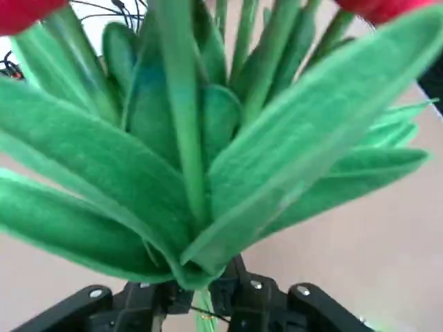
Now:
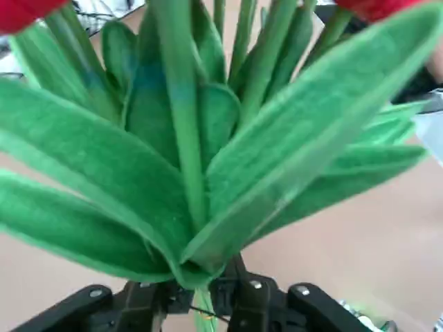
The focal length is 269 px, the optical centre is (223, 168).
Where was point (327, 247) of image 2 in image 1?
[352, 262]
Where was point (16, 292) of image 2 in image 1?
[57, 274]
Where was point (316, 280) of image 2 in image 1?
[338, 294]
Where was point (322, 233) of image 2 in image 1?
[349, 247]
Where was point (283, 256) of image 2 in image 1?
[305, 266]
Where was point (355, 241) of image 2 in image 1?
[384, 258]
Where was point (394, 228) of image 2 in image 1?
[432, 249]
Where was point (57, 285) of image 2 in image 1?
[90, 272]
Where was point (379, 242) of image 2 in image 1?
[412, 262]
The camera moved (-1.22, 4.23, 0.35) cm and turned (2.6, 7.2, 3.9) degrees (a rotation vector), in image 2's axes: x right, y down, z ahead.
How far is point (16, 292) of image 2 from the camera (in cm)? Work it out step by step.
In image 1: (57, 274)
Lens distortion: small
With the camera's turn undone = (57, 274) rotated by (-2.6, -7.2, -3.9) degrees = (11, 313)
Shift in y = 313 − 292 = 21 px
Pixels from centre = 313 − 168 = 145 px
Depth = (focal length × move down − pixels from centre × move ahead) / shift = (269 × 4.23 − 145 × 0.35) / 21 = (1137.87 − 50.75) / 21 = 1087.12 / 21 = 51.8 cm
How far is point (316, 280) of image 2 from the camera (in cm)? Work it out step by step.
In image 1: (338, 294)
Lens distortion: small
With the camera's turn undone = (338, 294) rotated by (-2.6, -7.2, -3.9) degrees = (310, 296)
Shift in y = 296 − 280 = 16 px
Pixels from centre = 296 − 168 = 128 px
Depth = (focal length × move down − pixels from centre × move ahead) / shift = (269 × 4.23 − 128 × 0.35) / 16 = (1137.87 − 44.8) / 16 = 1093.07 / 16 = 68.3 cm
